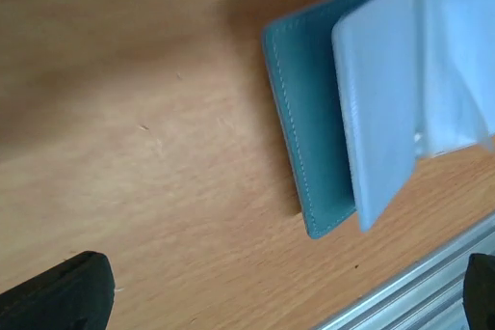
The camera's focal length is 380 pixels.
For the card holder seen at column 352, row 157, what's the left/right correction for the gripper?
(A) right by 2.5 centimeters
(B) left by 2.5 centimeters
-> A
What is the projected distance from the fingertips to the card holder seen at column 352, row 157 along the approach direction?
(A) 5.7 centimeters
(B) 3.8 centimeters
(C) 8.6 centimeters
-> A
